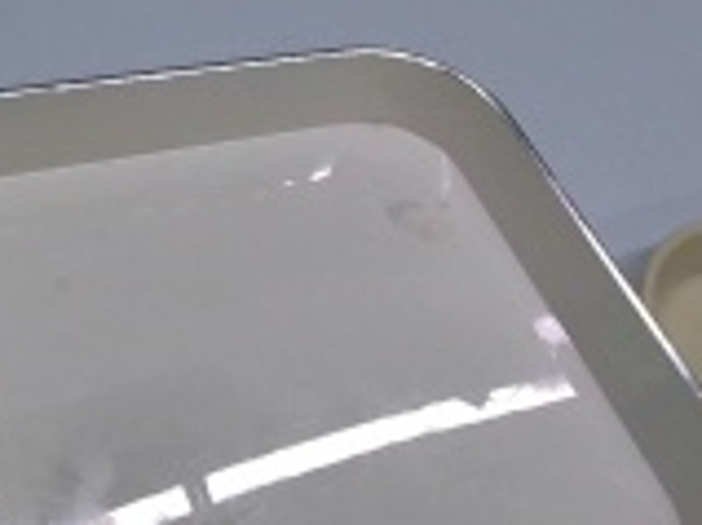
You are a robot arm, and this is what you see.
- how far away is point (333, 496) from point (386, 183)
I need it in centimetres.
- 8.4 cm
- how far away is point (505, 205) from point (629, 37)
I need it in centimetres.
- 9.7 cm
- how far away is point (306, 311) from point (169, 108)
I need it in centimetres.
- 5.7 cm
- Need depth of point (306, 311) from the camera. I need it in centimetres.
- 20.1 cm
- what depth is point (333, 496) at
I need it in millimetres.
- 175 mm
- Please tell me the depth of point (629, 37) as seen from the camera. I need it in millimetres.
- 289 mm
